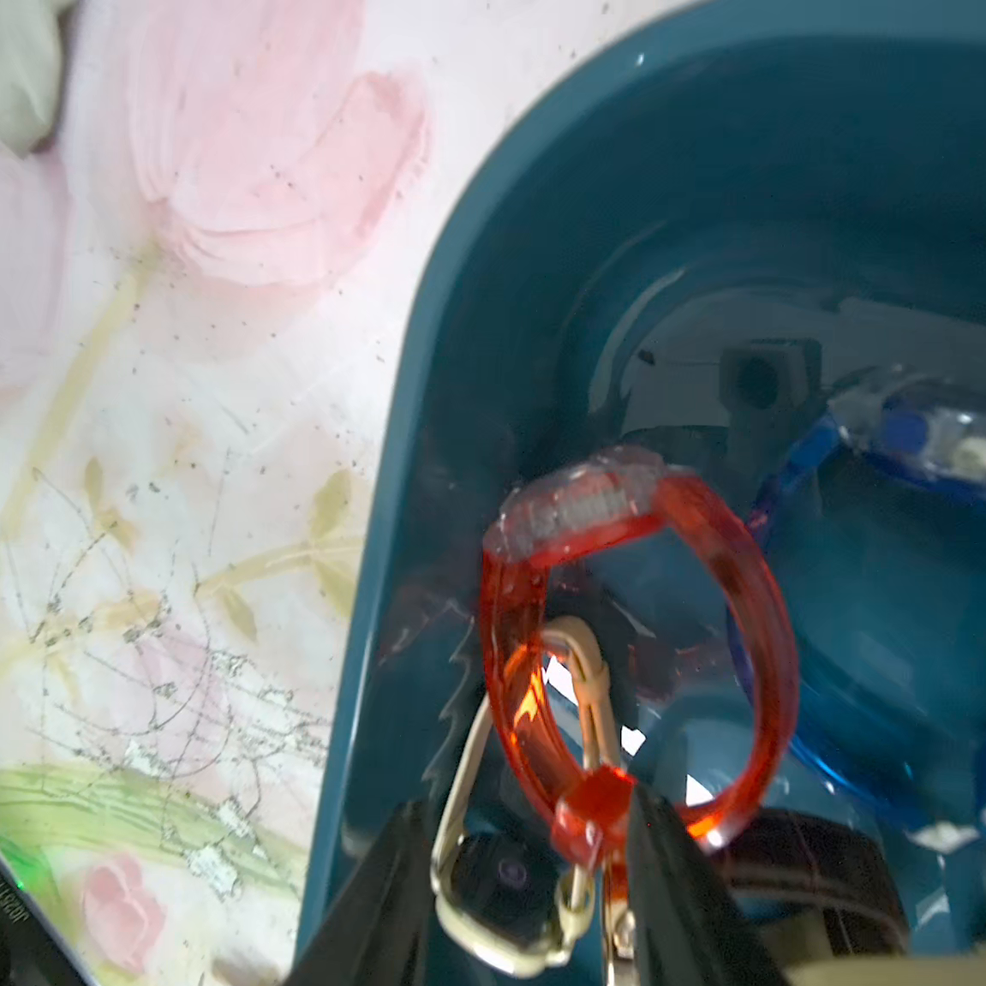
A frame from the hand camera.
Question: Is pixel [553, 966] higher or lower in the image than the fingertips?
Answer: lower

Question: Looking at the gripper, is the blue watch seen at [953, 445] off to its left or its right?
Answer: right

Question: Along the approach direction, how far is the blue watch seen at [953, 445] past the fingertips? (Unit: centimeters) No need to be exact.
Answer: about 2 cm

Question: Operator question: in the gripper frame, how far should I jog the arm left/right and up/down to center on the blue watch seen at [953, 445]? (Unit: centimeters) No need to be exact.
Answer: right 7 cm, up 6 cm

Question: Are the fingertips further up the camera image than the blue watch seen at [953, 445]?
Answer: no

